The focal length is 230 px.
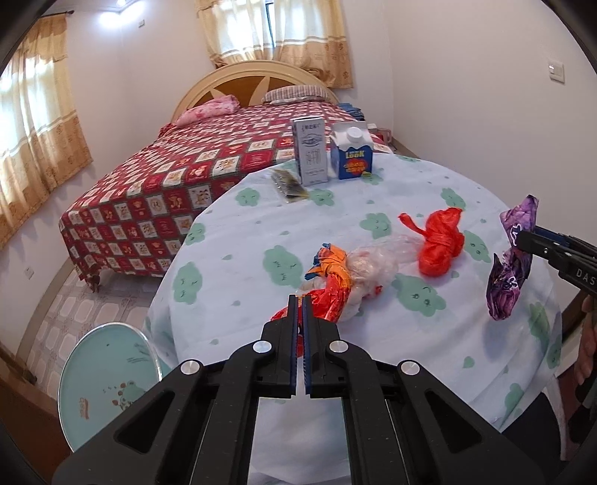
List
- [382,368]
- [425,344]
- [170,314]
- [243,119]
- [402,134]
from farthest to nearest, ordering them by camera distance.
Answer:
[402,134] > [243,119] > [170,314] > [425,344] > [382,368]

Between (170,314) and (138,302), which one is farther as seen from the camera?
(138,302)

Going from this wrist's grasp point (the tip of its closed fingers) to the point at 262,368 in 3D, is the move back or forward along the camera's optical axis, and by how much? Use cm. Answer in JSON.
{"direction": "back", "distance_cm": 6.2}

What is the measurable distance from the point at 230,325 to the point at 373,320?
0.139 meters

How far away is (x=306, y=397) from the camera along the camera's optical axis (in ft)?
0.474

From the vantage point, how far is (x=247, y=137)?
0.805 meters

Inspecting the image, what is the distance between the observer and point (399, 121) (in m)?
2.075

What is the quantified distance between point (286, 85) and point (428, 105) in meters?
1.433

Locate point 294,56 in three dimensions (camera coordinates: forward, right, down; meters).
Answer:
(1.824, -0.047, -2.000)

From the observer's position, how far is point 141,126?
2.167 meters

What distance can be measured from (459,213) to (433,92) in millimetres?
1800

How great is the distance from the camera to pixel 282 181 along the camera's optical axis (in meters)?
0.416

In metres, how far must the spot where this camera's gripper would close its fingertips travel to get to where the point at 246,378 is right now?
0.073

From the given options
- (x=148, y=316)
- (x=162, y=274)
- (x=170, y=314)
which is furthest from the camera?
(x=162, y=274)

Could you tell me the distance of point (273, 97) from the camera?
5.929ft

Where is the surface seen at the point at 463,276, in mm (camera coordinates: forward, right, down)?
(224, 197, 37)

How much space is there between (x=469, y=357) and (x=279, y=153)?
24.75 inches

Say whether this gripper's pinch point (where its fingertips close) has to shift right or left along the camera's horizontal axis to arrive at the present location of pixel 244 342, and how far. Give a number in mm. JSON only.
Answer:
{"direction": "left", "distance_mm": 50}

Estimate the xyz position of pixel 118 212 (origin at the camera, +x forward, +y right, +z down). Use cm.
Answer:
(70.8, -72.3, -13.3)

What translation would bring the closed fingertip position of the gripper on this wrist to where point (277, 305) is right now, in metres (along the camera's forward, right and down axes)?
(0.099, -0.023, 0.026)

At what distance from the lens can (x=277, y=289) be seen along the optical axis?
0.247 metres

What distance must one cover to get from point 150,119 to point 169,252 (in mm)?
2482

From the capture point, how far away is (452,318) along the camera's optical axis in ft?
0.613

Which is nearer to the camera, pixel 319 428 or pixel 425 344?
pixel 319 428

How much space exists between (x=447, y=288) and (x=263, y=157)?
567mm

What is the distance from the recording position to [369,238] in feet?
0.980

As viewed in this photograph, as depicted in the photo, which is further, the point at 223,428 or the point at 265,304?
the point at 265,304
